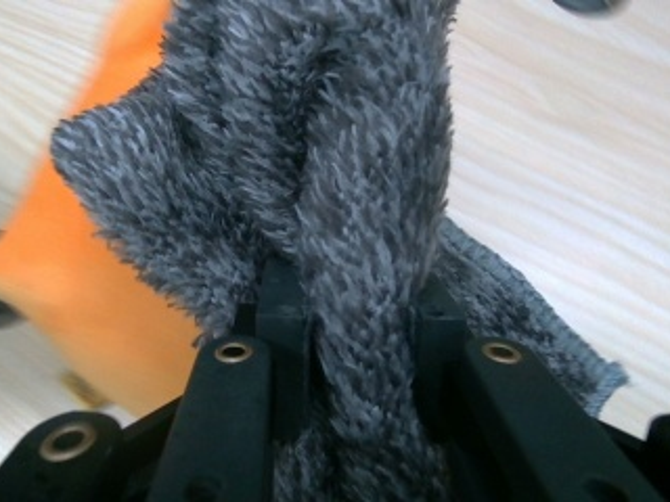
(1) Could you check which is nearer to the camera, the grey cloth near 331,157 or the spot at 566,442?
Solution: the spot at 566,442
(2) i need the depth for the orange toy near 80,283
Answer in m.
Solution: 0.101 m
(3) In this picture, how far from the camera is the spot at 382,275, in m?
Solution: 0.076 m
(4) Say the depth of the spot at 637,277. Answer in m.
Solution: 0.220 m
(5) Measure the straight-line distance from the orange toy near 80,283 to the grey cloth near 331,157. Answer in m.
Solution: 0.068 m
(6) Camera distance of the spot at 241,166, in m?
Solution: 0.083 m
